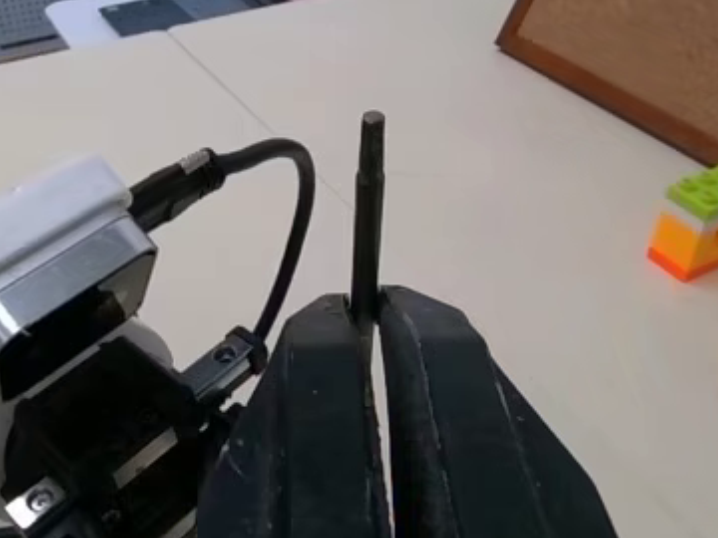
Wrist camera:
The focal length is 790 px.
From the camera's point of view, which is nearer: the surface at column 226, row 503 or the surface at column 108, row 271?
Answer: the surface at column 226, row 503
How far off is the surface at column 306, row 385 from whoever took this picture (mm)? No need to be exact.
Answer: ~73 mm
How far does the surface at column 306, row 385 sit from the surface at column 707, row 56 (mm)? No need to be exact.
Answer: ~618 mm
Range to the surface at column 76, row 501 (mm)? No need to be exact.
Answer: ~179 mm
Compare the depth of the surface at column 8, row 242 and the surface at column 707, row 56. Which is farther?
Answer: the surface at column 707, row 56
